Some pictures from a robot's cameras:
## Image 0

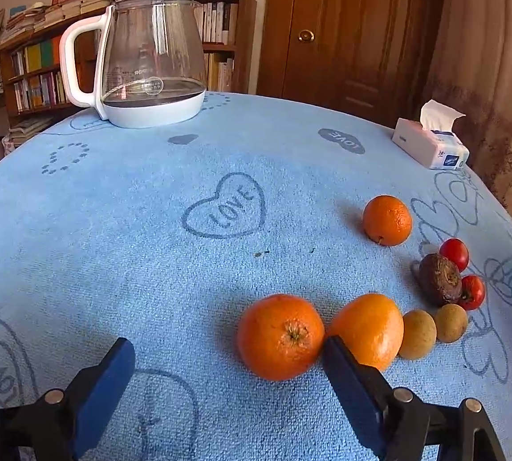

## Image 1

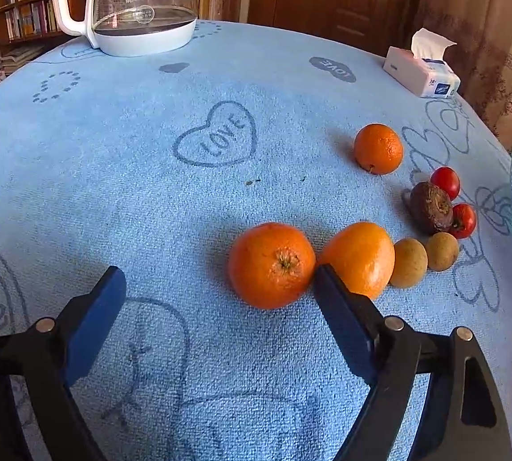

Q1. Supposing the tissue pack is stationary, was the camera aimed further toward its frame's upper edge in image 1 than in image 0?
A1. no

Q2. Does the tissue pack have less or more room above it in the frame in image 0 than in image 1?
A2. more

